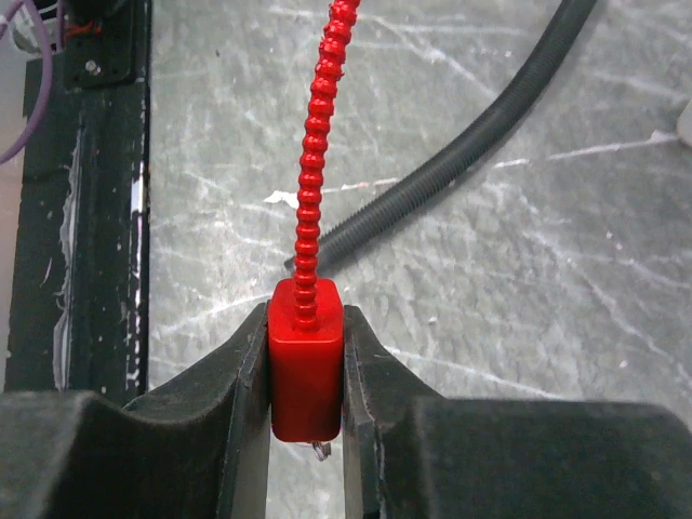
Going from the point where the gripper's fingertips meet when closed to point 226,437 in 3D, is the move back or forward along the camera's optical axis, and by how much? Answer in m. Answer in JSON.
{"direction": "back", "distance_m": 0.073}

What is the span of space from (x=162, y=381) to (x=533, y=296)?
0.288 meters

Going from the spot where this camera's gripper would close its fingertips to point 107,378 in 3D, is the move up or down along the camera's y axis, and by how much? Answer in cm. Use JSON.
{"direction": "down", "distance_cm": 7.7}

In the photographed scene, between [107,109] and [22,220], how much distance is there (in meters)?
0.127

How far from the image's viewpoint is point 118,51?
0.437m

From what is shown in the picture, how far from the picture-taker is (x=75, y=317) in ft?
1.247

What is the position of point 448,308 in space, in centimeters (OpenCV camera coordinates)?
(7.5, 3.6, 35.1)

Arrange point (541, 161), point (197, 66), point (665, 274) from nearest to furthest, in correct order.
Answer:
point (665, 274) → point (541, 161) → point (197, 66)

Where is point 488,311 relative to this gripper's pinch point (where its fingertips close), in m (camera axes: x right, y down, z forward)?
(0.115, 0.020, 0.199)

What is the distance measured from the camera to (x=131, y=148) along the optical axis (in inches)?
16.49

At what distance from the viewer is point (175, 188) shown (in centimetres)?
40.4

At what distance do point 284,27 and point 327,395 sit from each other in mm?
413

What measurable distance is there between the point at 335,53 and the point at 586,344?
311 mm

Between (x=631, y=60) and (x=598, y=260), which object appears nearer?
(x=598, y=260)

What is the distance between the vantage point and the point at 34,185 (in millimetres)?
416

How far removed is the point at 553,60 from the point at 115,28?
0.402 meters

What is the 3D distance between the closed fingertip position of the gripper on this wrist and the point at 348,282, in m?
0.216

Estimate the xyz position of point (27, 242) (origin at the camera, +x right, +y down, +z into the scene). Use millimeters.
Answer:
(-281, -15, 401)

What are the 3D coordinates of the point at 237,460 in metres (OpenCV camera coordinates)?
(-0.019, 0.034, 0.079)

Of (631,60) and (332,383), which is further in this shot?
(631,60)

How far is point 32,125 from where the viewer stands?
421 mm

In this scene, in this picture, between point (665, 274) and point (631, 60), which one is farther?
point (631, 60)

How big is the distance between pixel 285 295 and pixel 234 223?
28.2cm

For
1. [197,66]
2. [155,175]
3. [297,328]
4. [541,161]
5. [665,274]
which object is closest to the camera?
[297,328]

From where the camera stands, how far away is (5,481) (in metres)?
0.030

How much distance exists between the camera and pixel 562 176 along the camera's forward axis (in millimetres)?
369

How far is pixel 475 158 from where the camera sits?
0.365 metres
